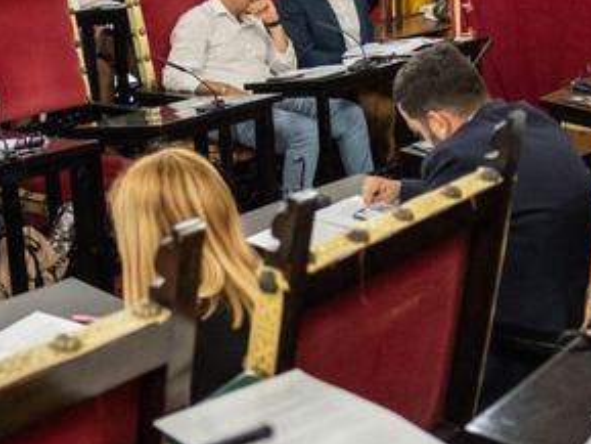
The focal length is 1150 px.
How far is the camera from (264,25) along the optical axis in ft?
15.3

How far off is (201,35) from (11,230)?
1354mm

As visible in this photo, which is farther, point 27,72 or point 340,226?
point 27,72

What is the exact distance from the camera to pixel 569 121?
3739 mm

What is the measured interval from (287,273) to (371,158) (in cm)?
340

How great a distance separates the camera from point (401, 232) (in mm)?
1479

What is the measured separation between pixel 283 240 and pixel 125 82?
3901 mm

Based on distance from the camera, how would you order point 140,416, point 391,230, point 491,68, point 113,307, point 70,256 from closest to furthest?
point 140,416 < point 391,230 < point 113,307 < point 70,256 < point 491,68

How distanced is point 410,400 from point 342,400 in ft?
1.28

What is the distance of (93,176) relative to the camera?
11.8 ft

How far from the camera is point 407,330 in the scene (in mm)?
1612

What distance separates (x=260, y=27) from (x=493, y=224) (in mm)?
3004

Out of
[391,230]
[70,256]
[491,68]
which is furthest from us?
[491,68]

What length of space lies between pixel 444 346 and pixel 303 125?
2.80 m

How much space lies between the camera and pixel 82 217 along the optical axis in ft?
12.0

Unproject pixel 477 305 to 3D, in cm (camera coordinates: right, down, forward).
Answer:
(28, 13, 173)

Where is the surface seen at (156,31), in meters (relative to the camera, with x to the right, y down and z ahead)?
(-0.51, -0.71, 4.48)

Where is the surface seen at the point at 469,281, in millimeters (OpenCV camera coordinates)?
(260, 89, 1709)

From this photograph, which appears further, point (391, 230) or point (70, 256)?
point (70, 256)

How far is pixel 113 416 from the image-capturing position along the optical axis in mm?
1184

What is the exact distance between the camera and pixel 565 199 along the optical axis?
2.22 m

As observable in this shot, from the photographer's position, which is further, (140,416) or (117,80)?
(117,80)

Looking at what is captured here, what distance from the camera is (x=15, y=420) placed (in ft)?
3.47
